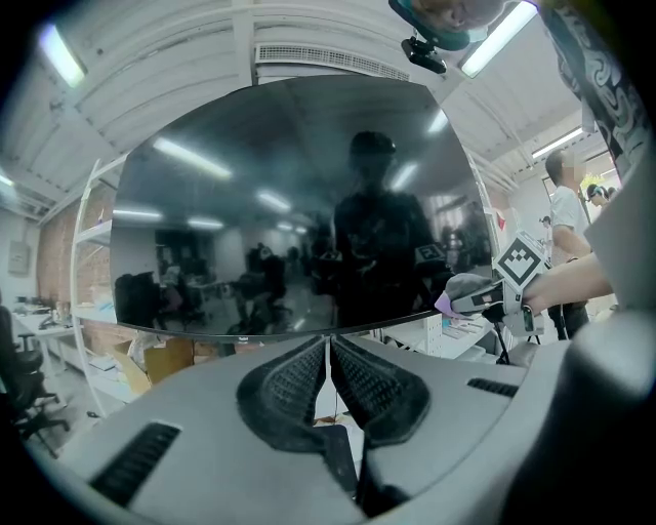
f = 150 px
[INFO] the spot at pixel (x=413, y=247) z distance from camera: 298 millimeters
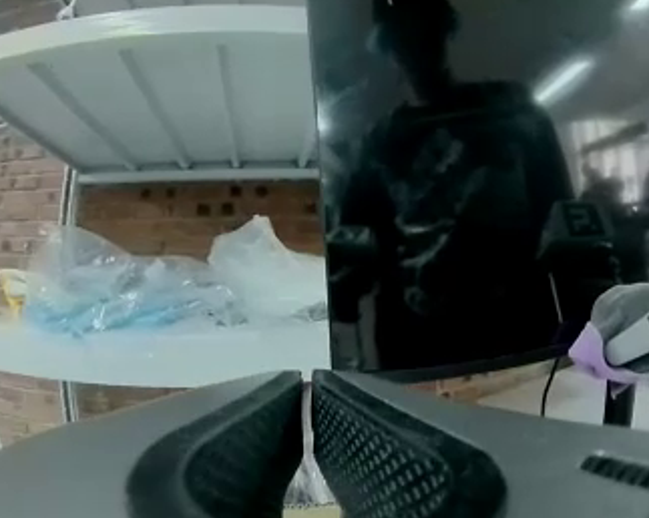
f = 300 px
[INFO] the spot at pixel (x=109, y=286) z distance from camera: 304 millimeters
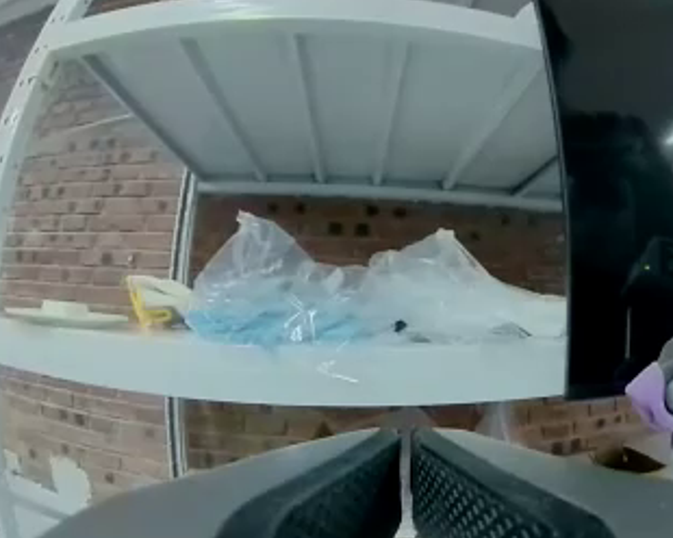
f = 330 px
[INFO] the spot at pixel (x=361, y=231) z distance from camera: 1013 millimeters
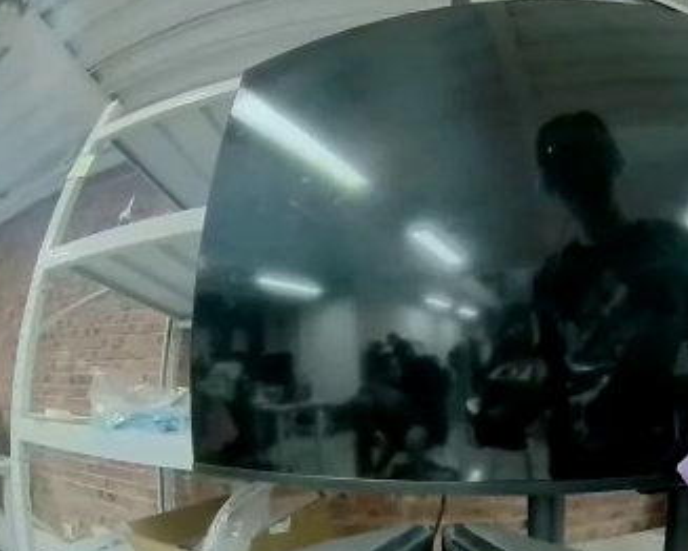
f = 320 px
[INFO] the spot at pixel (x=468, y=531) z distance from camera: 72 millimeters
